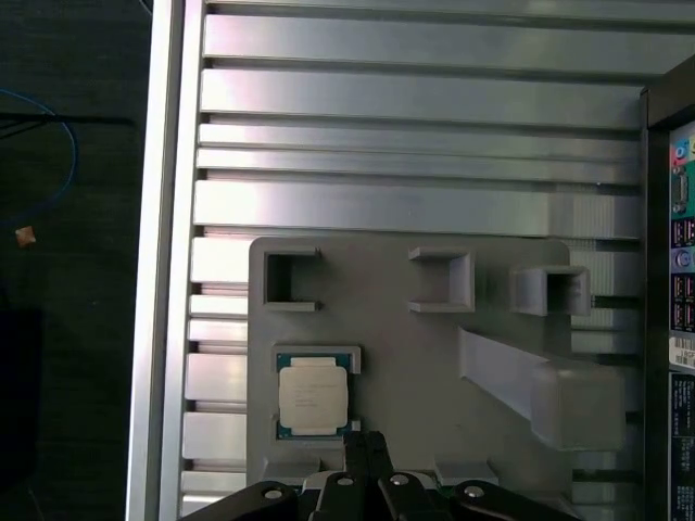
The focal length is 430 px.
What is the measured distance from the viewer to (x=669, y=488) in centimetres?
27.5

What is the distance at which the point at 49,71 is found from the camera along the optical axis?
116.2cm

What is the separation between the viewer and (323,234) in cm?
29.7

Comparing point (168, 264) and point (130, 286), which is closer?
point (168, 264)

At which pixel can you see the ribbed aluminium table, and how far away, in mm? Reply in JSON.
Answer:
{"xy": [413, 207], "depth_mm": 297}

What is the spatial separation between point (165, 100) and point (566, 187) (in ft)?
0.941

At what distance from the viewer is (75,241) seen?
1139 mm

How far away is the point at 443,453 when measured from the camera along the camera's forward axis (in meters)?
0.284

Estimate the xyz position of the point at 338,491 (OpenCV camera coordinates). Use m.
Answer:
(-0.002, 0.053, 0.101)

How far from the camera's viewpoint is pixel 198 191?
0.974 feet

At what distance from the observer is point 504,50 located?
0.991 feet

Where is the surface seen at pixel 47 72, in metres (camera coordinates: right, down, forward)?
(-0.824, -0.530, 1.162)

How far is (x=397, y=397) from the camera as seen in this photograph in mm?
285

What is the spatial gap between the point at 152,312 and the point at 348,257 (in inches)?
5.45

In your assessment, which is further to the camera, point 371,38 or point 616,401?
point 371,38

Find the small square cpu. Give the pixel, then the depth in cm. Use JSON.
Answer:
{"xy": [313, 396], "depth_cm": 27.0}

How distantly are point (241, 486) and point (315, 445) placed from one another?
0.063m

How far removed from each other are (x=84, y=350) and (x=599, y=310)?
1.218 metres

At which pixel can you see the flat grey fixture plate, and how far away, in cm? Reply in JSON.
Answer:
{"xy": [413, 370], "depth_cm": 28.6}

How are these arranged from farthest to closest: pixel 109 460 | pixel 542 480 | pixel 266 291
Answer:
pixel 109 460, pixel 542 480, pixel 266 291
